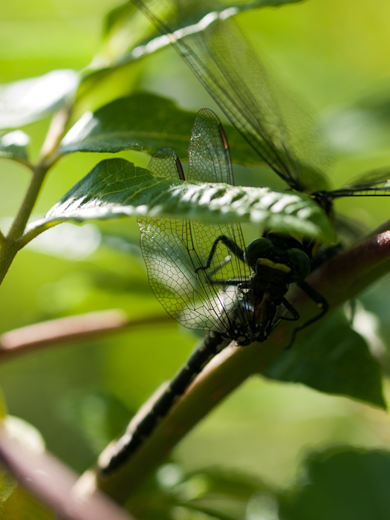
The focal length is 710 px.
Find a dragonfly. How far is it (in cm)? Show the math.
Pixel: (211, 275)
Edge pixels: (116, 468), (217, 117)
Span in the image = √((217 − 116)² + (468 − 117)²) = 365 px
Actual span ≈ 6.0 cm
Distance = focal length × actual span / span in the image = 710 × 6.0 / 365 = 11.7 cm
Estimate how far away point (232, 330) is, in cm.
11.1
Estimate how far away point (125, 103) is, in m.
0.12
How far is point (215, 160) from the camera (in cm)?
12.0
